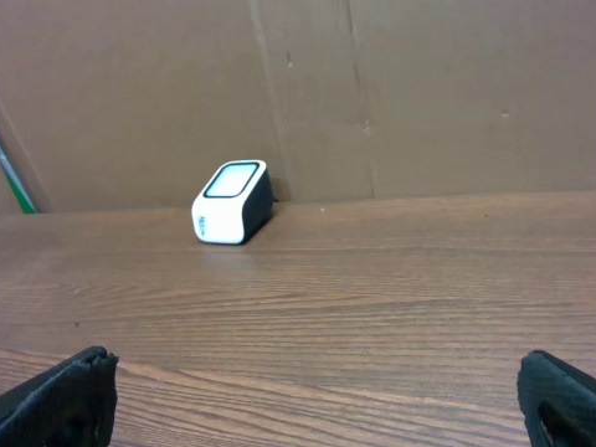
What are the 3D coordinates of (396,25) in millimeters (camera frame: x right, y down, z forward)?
(131, -261, 520)

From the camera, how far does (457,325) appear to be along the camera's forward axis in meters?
0.351

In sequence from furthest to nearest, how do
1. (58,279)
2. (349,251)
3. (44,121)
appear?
1. (44,121)
2. (58,279)
3. (349,251)

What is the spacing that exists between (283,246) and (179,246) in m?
0.174

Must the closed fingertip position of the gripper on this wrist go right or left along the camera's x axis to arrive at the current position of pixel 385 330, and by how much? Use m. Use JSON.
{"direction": "right", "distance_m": 0.074}

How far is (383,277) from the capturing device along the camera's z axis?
44.2 centimetres

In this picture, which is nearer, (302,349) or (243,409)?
(243,409)

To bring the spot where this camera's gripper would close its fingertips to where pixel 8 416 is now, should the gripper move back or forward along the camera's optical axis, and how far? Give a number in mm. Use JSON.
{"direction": "back", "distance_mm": 28}

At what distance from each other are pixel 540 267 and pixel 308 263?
25.9cm

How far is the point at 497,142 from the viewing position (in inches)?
21.23

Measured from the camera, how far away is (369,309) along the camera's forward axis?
1.309 ft

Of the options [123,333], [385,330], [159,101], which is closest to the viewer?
[385,330]

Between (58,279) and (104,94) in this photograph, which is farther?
(104,94)

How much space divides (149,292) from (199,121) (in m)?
0.320

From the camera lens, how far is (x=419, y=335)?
1.150 feet

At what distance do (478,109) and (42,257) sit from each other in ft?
2.375

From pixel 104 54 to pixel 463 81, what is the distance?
596mm

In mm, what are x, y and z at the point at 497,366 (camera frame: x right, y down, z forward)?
(155, 112, 302)

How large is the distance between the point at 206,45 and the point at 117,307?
0.407 m

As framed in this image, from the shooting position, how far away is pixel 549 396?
0.079m

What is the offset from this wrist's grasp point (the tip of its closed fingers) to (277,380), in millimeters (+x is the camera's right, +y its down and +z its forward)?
(-23, 98, 247)

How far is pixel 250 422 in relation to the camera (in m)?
0.310

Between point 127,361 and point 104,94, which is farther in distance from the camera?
point 104,94

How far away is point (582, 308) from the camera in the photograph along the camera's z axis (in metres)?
0.335

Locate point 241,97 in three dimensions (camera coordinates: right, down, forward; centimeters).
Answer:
(-8.9, -20.2, 65.3)

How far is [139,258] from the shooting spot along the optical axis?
621 mm

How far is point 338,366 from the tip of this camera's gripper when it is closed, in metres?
0.262
